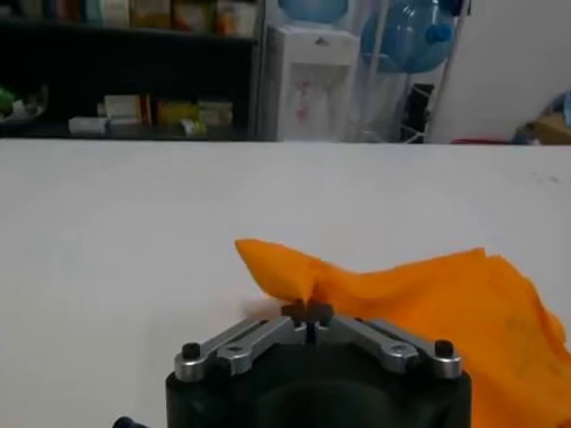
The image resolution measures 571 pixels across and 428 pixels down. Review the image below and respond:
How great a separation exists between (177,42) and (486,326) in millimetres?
1620

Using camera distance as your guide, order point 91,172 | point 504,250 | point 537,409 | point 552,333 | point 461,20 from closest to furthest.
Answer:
point 537,409
point 552,333
point 504,250
point 91,172
point 461,20

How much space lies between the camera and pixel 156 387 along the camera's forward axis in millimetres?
247

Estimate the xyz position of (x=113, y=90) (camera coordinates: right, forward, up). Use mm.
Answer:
(-728, 1616, 523)

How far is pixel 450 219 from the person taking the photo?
1.536 ft

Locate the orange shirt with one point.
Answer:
[435,308]

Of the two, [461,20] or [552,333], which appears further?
[461,20]

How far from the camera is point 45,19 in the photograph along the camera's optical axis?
54.68 inches

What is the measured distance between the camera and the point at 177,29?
1.481 metres

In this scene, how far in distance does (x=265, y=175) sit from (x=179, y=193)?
12.4 cm

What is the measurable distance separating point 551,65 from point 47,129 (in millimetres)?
2523

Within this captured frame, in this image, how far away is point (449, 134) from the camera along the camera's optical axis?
2186 millimetres

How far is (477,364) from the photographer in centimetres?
26.4

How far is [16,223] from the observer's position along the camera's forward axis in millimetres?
384

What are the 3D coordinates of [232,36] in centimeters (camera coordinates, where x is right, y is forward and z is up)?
(-19.5, 139.7, 64.7)

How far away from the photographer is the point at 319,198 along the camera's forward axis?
0.485m

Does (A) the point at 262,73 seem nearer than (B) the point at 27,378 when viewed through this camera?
No

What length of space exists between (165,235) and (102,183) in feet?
0.466
